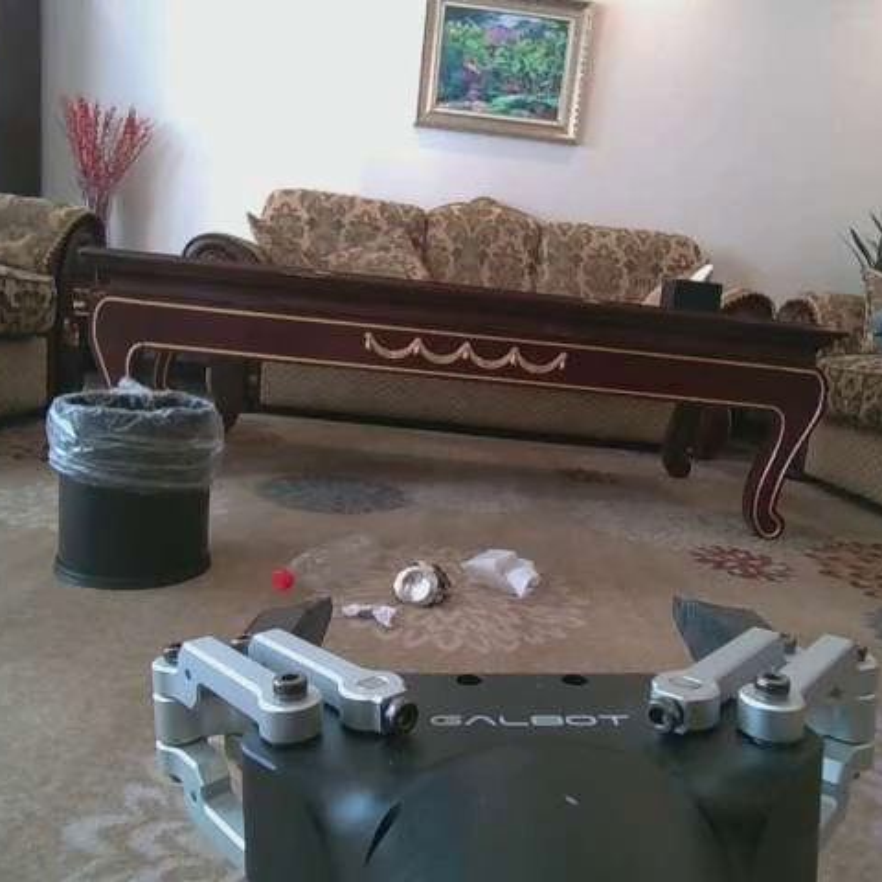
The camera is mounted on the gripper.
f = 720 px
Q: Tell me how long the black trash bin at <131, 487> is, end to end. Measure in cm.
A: About 32.7 cm.
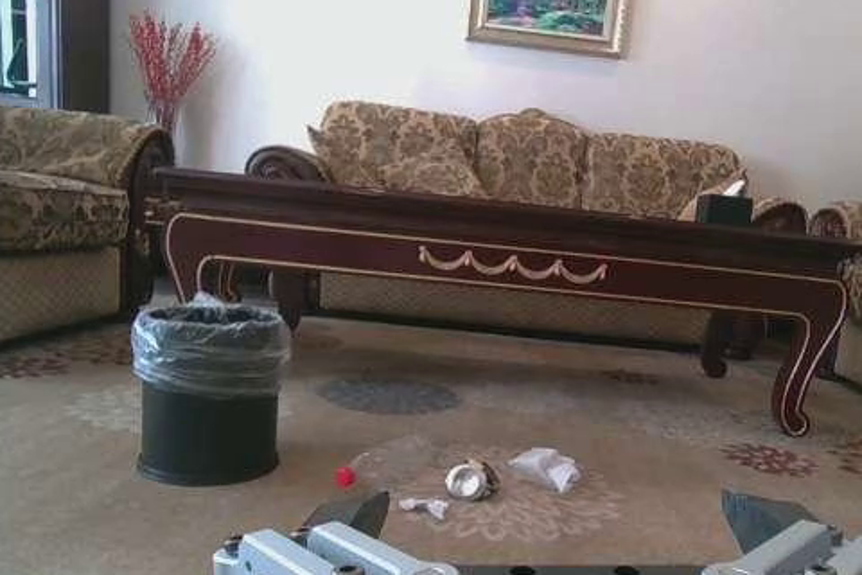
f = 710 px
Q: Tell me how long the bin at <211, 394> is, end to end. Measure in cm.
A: About 31.7 cm.
